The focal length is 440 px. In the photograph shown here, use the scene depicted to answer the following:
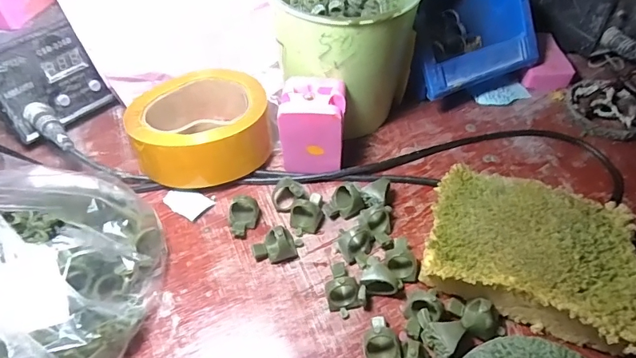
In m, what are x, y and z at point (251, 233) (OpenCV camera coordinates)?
(-0.049, 0.040, 0.327)

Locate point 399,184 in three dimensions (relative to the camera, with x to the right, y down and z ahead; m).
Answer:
(0.065, 0.004, 0.356)

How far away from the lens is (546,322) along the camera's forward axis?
0.27 m

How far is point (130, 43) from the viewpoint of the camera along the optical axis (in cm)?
37.3

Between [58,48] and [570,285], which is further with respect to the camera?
[58,48]

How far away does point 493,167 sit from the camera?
1.207 feet

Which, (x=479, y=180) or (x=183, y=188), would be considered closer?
(x=479, y=180)

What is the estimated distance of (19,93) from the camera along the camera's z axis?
1.131 feet

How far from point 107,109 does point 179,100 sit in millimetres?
89

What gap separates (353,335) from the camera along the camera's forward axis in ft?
0.91

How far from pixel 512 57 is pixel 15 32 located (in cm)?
41.2

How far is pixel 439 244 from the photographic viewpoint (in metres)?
0.28

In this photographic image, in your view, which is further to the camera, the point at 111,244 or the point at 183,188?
the point at 183,188

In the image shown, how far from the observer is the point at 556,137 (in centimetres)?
38.6

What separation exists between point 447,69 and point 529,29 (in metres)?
0.09

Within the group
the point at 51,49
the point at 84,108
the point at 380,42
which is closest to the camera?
the point at 380,42

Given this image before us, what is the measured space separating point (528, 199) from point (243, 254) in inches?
7.76

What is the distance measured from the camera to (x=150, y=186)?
1.159 ft

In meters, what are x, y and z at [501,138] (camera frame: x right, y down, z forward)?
(0.160, -0.035, 0.388)

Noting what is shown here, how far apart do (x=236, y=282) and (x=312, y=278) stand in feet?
0.17

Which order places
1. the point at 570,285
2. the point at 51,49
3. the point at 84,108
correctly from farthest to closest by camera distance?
the point at 84,108 → the point at 51,49 → the point at 570,285

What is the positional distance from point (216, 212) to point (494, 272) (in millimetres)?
200

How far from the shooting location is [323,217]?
333 millimetres
